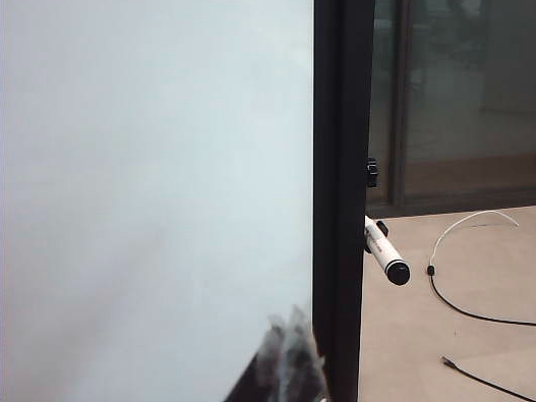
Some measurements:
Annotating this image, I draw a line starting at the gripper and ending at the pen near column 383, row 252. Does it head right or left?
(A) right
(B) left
(A) right
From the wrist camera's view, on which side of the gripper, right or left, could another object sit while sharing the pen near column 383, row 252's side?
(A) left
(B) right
(B) right
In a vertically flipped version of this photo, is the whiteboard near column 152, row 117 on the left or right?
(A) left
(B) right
(A) left
